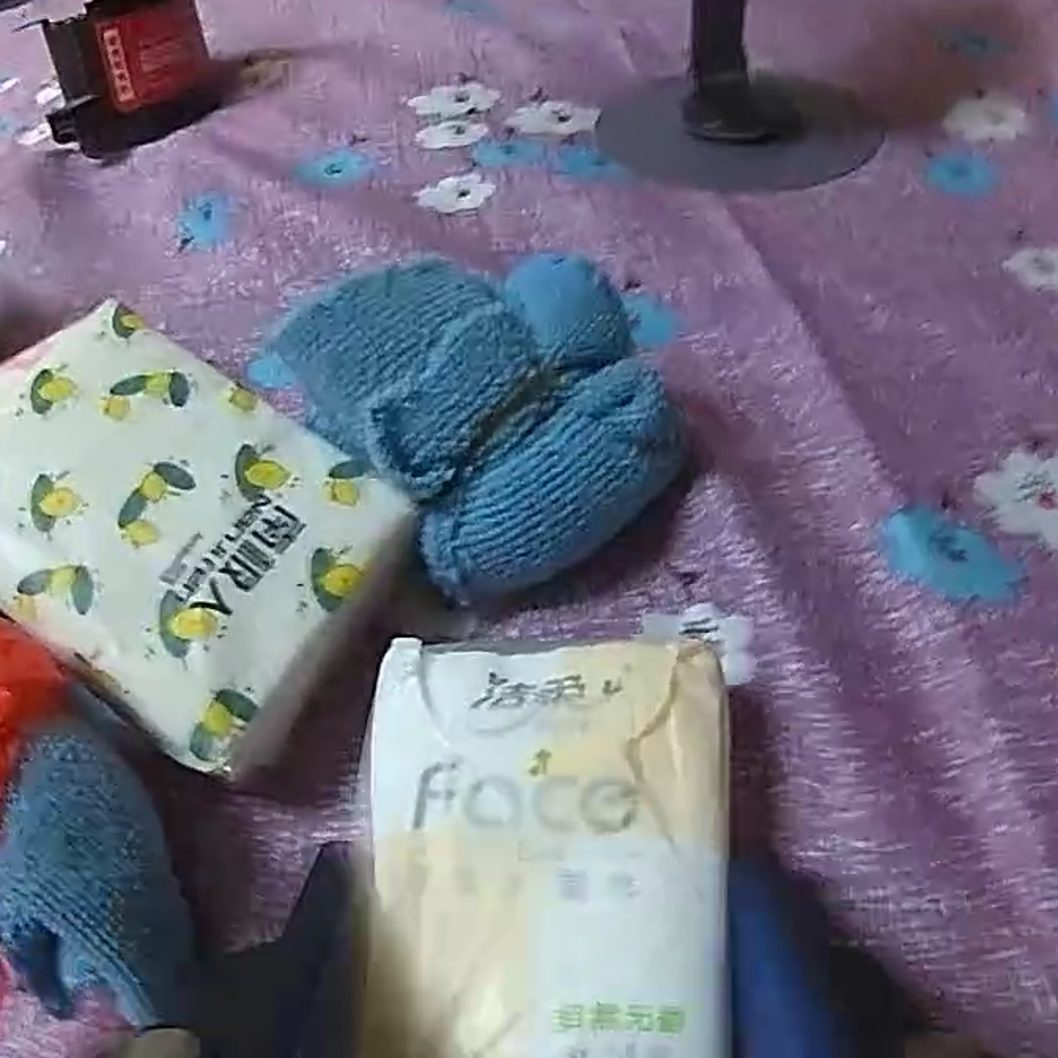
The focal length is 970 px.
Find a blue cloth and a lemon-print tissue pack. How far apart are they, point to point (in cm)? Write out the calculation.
Blue cloth: pixel (514, 410), depth ≈ 14.4 cm
Lemon-print tissue pack: pixel (120, 496), depth ≈ 14.0 cm
Offset in the image plane ≈ 6.2 cm
Depth offset = 14.4 - 14.0 = 0.4 cm
Straight-line distance = √(offset in the image plane² + depth offset²) = √(6.2² + 0.4²) = 6.2 cm
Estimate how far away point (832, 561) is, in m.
0.154
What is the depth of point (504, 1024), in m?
0.103
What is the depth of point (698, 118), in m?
0.247
